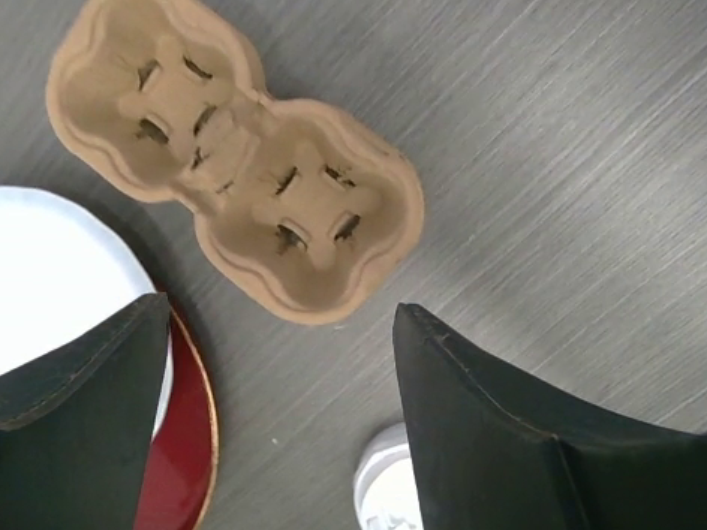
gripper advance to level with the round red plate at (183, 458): 2.7 inches.
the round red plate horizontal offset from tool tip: 2.8 inches to the left.
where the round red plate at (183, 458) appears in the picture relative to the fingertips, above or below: Below.
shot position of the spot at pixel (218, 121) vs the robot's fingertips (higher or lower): Higher.
